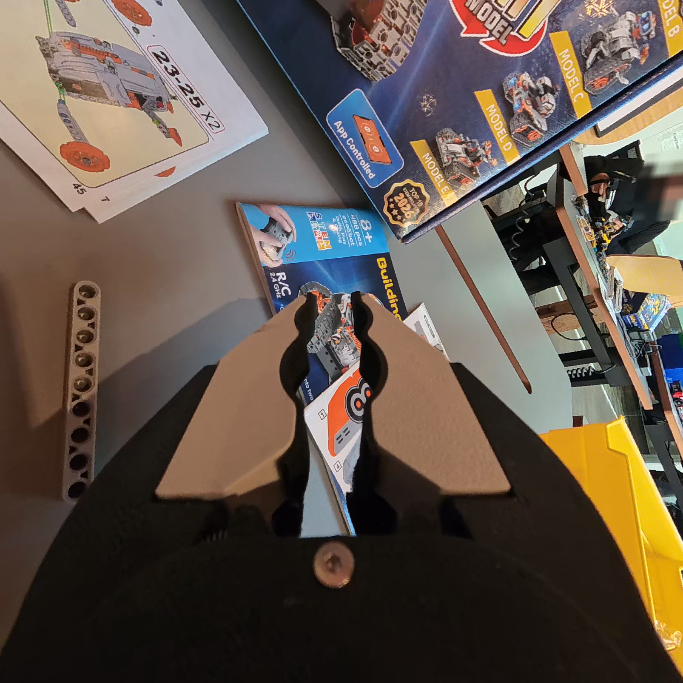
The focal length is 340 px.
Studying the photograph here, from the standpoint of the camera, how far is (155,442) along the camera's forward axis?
0.074 metres

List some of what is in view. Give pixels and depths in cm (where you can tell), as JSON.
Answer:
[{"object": "bin", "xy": [621, 537]}, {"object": "grey table", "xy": [174, 249], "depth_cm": 15.1}, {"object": "blue booklet", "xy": [320, 245], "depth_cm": 21.2}, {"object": "grey holed beam", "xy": [81, 388], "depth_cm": 11.7}, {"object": "instruction sheet", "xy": [64, 50], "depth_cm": 13.2}, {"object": "blue kit box", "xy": [439, 50], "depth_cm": 18.3}]

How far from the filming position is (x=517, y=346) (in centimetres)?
45.1

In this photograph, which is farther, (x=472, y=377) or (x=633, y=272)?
(x=633, y=272)

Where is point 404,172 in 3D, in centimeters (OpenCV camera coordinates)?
(4.1, -11.1, 21.9)

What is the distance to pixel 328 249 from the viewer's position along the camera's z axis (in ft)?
0.712

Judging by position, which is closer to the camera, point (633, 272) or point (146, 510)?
point (146, 510)

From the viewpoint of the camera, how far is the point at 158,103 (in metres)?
0.157

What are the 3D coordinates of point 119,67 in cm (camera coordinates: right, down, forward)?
(-10.0, -12.4, 14.8)

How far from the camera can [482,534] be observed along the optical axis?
0.193 feet

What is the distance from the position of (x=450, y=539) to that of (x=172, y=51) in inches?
9.34

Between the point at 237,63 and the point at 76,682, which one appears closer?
the point at 76,682

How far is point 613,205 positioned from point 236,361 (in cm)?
246.4

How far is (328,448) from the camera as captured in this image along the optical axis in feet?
0.609

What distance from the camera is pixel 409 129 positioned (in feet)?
0.674

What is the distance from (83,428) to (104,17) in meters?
0.179

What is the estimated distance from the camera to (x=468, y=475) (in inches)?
2.67

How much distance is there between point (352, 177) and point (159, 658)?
0.278 metres
